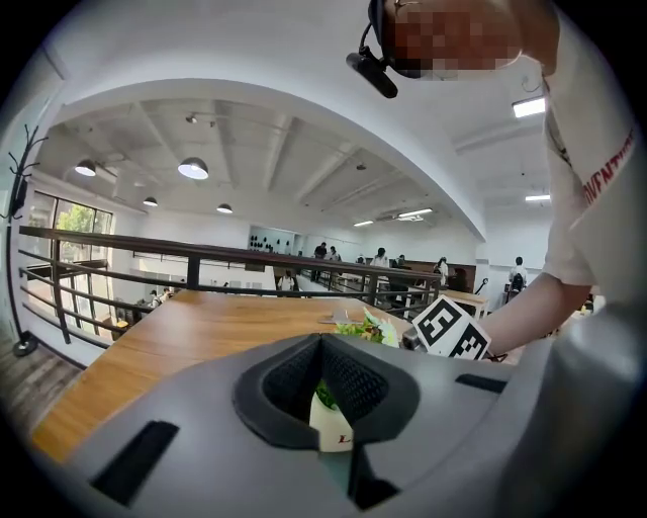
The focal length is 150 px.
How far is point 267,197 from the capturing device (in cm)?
563.0

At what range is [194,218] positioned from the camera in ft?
15.201

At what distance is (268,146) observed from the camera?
10.925 feet

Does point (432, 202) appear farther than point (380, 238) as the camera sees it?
No

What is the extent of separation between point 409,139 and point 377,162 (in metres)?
2.281

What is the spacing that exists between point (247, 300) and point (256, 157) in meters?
4.757

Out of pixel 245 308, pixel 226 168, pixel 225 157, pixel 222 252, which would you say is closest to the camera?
pixel 245 308

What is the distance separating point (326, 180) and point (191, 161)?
12.328 ft

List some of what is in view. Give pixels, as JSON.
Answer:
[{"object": "white pot", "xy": [333, 430]}]

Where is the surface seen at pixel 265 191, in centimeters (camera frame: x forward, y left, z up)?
(557.7, 221.6, 274.1)

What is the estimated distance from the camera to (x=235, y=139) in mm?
2948

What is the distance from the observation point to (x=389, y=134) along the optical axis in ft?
3.787

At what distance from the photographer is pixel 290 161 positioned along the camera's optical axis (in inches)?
157.31

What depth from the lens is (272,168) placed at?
166.47 inches

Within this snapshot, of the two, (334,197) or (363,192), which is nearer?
(363,192)

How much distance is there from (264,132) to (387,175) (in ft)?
10.743

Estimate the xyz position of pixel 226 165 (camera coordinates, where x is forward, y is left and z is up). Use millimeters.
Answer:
(3866, 2936, 2972)

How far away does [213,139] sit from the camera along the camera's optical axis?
8.953 ft
